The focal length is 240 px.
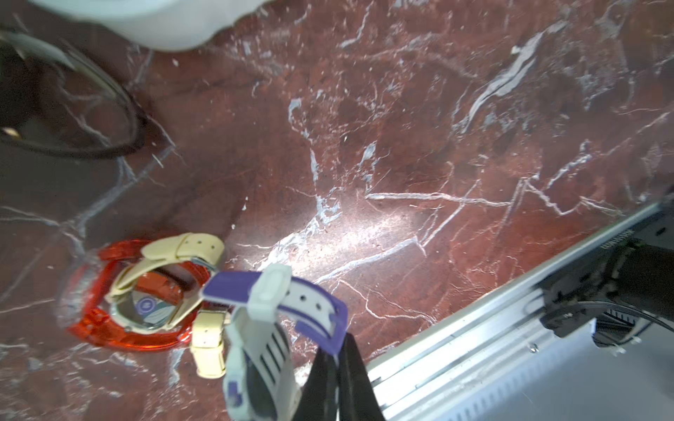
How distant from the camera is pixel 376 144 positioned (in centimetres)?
18.5

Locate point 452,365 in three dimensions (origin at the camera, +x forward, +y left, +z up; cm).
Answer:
(24.3, -12.0, -15.1)

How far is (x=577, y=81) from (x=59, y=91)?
1.295 feet

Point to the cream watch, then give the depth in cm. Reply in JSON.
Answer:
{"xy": [182, 247], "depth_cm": 12.3}

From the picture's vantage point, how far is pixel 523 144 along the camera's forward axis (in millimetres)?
216

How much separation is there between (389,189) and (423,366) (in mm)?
174

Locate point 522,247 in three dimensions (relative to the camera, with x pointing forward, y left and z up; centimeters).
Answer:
(23.8, -18.8, -3.6)

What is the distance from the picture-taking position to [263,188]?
0.172 m

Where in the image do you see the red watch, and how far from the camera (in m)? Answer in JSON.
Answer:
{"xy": [94, 328], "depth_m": 0.138}

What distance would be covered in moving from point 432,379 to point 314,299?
0.239 m

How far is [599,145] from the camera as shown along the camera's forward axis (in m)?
0.237

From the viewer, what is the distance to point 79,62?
12.3 cm

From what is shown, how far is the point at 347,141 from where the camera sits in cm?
17.9

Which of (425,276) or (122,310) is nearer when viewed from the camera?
(122,310)

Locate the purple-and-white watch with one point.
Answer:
(263, 302)

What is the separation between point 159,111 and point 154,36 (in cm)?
4.5

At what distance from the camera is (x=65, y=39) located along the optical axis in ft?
0.434

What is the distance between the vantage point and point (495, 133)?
20.7cm

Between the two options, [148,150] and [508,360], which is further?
[508,360]

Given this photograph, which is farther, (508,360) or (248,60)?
(508,360)
